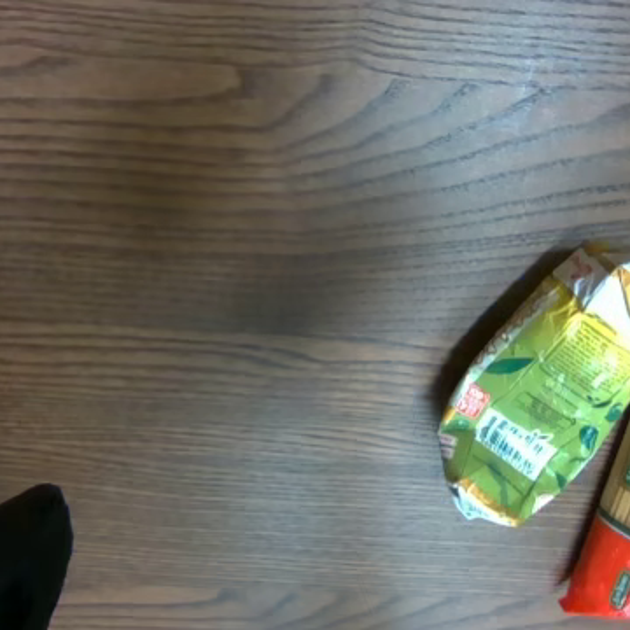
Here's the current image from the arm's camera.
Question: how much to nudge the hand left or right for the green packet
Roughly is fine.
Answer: Right 8 centimeters

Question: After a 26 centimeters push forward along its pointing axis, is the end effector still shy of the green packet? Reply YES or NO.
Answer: NO

